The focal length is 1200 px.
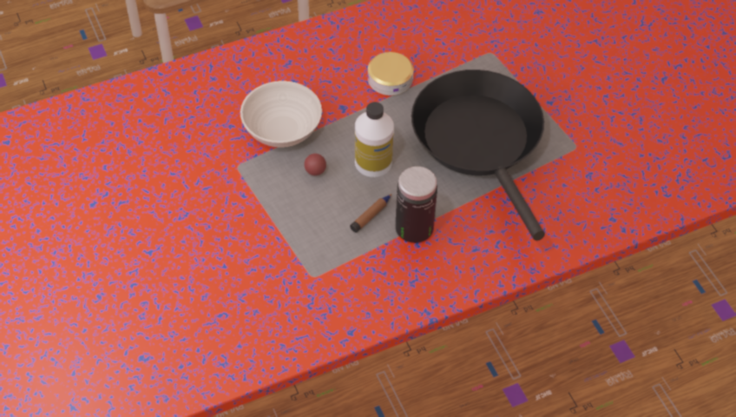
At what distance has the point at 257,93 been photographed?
7.194 feet

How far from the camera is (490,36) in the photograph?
2345mm

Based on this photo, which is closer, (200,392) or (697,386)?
(200,392)

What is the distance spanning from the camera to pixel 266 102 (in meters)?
2.208

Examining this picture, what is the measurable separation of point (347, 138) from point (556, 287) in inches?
40.17

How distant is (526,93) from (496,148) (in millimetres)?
122

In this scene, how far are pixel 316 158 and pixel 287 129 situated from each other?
0.386 feet

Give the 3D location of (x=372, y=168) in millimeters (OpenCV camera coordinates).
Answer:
(8, -70, 2116)

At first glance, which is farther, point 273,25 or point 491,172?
point 273,25

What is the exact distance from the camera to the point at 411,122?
2.153 meters

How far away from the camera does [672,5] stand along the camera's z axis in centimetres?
240.1

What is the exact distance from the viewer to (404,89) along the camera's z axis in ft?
7.364

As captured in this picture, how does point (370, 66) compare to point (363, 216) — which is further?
point (370, 66)

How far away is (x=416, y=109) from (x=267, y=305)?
0.470 meters

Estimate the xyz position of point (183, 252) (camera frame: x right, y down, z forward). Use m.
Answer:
(-0.313, 0.074, 2.034)

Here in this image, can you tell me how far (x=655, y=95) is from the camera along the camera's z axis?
7.408 ft

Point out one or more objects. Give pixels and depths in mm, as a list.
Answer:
- ball [315, 164]: 2105 mm
- bottle [374, 141]: 2055 mm

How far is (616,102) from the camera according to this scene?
224.5 cm
